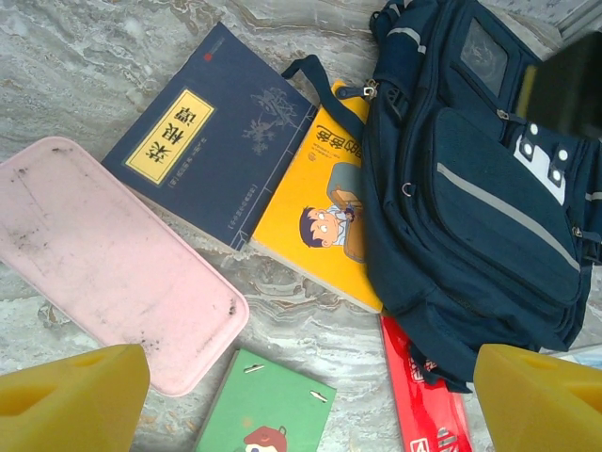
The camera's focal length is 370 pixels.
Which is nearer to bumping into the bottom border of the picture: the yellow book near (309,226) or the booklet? The booklet
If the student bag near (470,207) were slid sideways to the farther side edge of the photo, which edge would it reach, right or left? Left
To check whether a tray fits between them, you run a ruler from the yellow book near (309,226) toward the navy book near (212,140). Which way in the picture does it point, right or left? Left
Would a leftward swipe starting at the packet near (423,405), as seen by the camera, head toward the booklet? Yes
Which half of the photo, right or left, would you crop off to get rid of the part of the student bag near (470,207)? Right
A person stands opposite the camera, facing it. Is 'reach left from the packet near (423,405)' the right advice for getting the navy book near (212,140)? No
